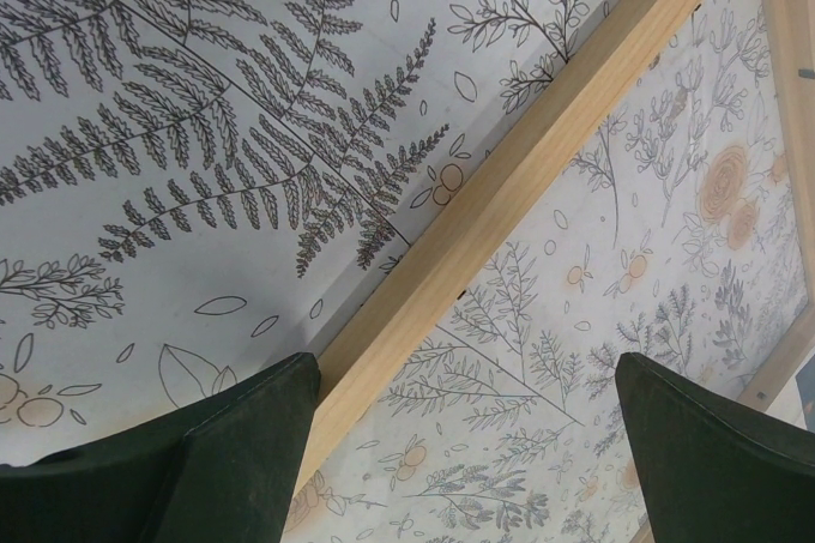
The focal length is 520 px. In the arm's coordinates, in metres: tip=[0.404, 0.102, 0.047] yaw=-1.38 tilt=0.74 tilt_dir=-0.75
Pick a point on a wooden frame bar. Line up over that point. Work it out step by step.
Wooden frame bar: at (363, 359)
Where the gripper would land: (434, 331)
Offset right in the picture ≈ -0.024 m
Offset up in the picture ≈ -0.003 m
Picture right, in the arm's axes = (cos(yaw), sin(yaw)) = (cos(-1.38), sin(-1.38)) = (0.190, -0.982)
Picture up, in the arm's axes = (-sin(yaw), cos(yaw)) = (0.982, 0.190)
Move = offset right × picture right + offset up × picture up = -0.024 × (0.190, -0.982) + (-0.003) × (0.982, 0.190) = (-0.008, 0.023) m
Goal = tip + move = (0.404, 0.102) + (-0.008, 0.023) = (0.396, 0.125) m
Distance to move = √((-0.008)² + 0.023²) = 0.024 m
Lined up before moving (within 0.02 m)? 0.024 ≥ 0.02, so no
